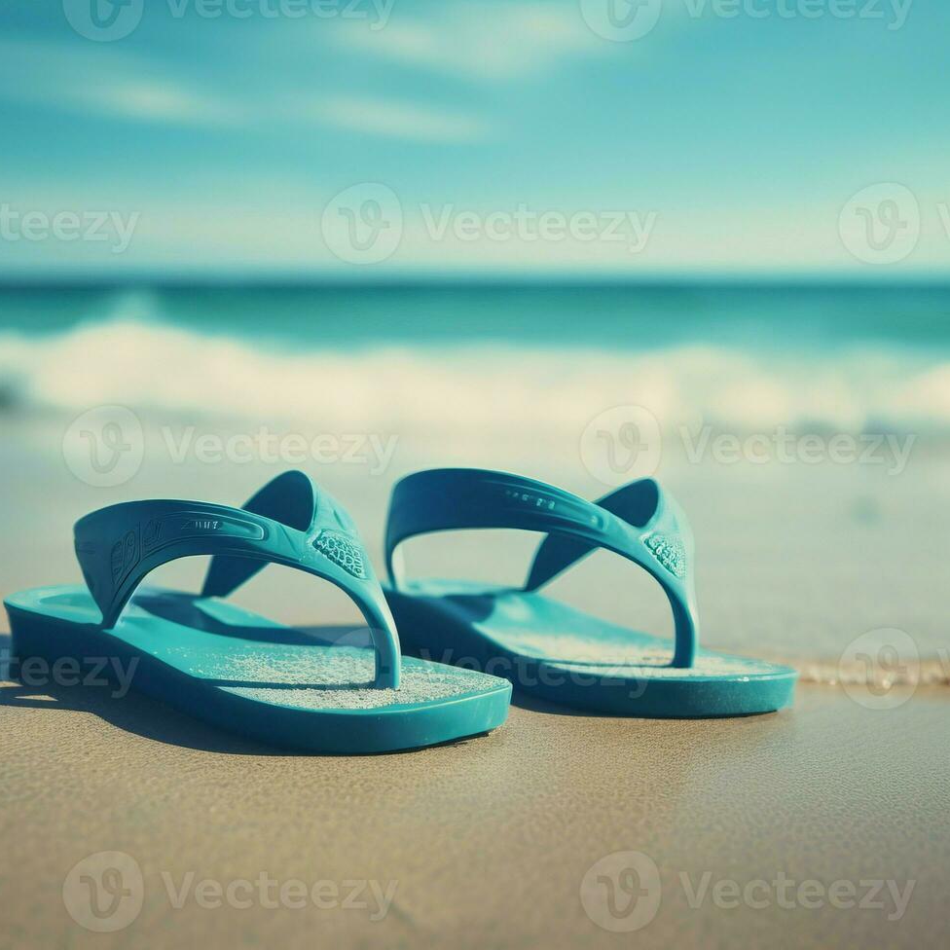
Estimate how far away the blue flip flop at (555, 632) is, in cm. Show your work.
Endpoints: (401, 645), (791, 668)
Physical span ≈ 21.1 cm
Span in pixels = √((791 − 401)² + (668 − 645)²) = 391 px
Focal length ≈ 1780 px
Depth = focal length × physical span ÷ span in pixels = 1780 × 21.1 ÷ 391 = 96.1 cm
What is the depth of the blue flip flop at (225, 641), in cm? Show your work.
Endpoints: (8, 597), (495, 727)
Physical span ≈ 25.2 cm
Span in pixels = √((495 − 8)² + (727 − 597)²) = 504 px
Depth = focal length × physical span ÷ span in pixels = 1780 × 25.2 ÷ 504 = 89.0 cm
